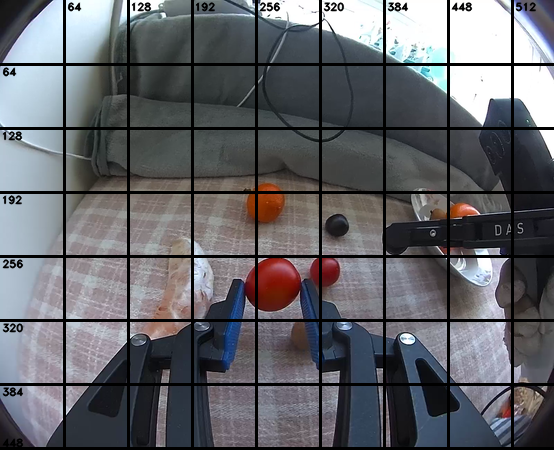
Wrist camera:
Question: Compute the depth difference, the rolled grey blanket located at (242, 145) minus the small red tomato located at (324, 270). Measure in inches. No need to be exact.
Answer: 3

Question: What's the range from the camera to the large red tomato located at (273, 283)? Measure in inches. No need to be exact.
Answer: 4

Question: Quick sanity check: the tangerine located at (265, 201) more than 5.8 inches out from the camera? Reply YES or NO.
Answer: YES.

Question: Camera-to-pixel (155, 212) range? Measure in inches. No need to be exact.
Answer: 7

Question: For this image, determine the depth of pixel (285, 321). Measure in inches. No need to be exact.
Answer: 6

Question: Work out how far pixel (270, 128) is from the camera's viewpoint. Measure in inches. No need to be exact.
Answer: 9

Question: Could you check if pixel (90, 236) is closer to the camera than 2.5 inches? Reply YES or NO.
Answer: NO.

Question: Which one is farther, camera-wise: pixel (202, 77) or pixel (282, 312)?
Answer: pixel (202, 77)

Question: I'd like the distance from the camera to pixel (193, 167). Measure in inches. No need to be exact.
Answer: 9

